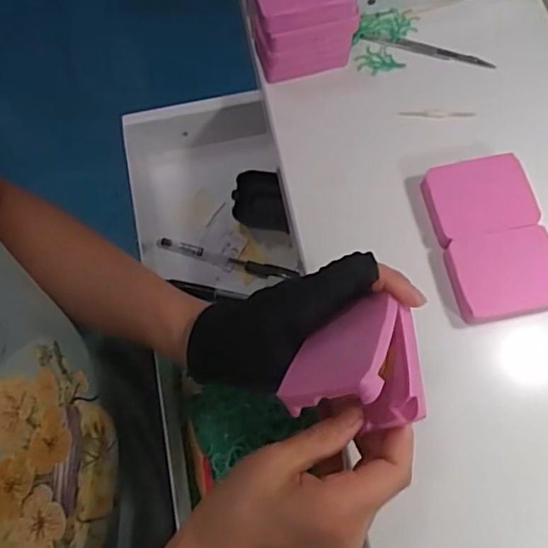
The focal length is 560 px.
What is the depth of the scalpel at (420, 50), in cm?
47.1
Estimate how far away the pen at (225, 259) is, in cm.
53.3
